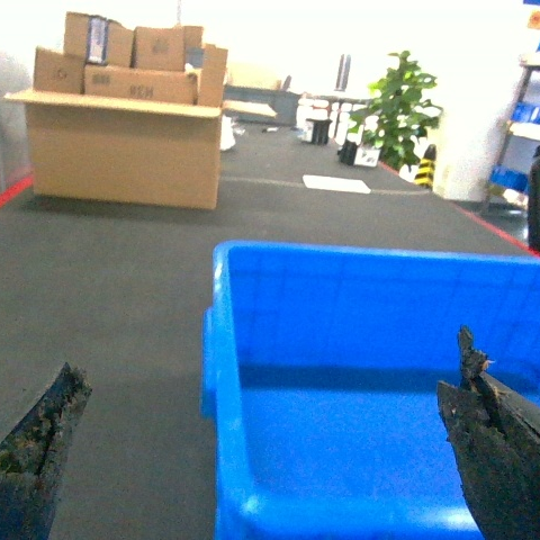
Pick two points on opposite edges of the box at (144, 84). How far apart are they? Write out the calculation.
Actual span ≈ 25.7 cm
Edges: (85, 80), (196, 89)
Apparent span = √((196 - 85)² + (89 - 80)²) = 111 px
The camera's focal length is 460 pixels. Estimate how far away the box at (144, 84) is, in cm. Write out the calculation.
Depth = focal length × actual span / apparent span = 460 × 25.7 / 111 = 106.5 cm
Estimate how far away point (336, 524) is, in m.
0.211
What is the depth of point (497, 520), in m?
0.085
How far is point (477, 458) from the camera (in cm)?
9.2
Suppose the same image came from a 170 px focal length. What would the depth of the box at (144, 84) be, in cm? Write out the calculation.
Depth = focal length × actual span / apparent span = 170 × 25.7 / 111 = 39.4 cm
